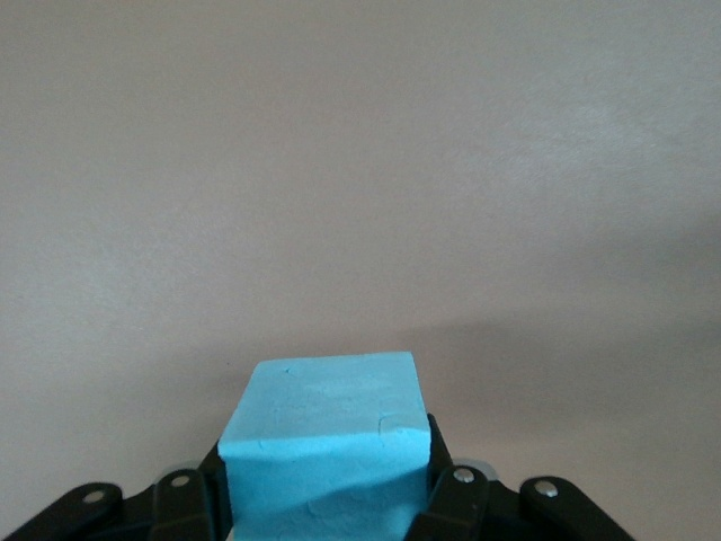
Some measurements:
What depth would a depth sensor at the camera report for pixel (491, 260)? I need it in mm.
The depth is 265 millimeters.
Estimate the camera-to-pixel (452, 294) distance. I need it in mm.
268 millimeters or so.
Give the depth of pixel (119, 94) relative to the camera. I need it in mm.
I'd estimate 286 millimeters.
